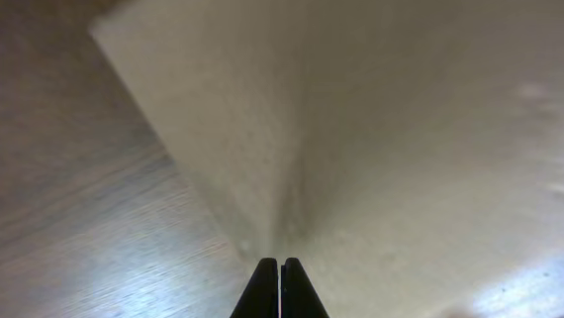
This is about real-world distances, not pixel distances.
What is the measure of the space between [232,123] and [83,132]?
9.4 cm

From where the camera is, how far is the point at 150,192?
22.3cm

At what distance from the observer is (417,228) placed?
0.844 feet

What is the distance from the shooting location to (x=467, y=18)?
0.201 meters

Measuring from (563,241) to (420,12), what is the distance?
24.6cm

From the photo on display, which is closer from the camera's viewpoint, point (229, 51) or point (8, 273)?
point (229, 51)

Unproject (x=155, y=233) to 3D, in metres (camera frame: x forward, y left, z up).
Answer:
(0.234, 0.092, -0.054)

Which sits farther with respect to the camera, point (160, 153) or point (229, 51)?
point (160, 153)

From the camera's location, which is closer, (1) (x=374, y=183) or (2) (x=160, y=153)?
(2) (x=160, y=153)

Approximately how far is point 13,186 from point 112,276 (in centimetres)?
9.2

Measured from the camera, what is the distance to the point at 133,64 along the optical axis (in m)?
0.192

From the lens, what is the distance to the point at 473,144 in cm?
23.4

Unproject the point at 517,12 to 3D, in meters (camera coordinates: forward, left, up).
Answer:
(0.203, -0.151, 0.094)

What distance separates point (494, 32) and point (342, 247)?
184 mm

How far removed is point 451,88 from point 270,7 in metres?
0.132

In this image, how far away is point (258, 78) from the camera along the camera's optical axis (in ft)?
0.659

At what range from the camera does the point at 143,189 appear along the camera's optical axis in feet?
0.727

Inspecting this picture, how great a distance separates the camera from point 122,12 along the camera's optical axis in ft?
0.595

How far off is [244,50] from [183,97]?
48 millimetres

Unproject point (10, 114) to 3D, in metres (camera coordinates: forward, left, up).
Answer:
(0.196, 0.166, 0.027)

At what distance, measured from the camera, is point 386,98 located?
0.215 metres
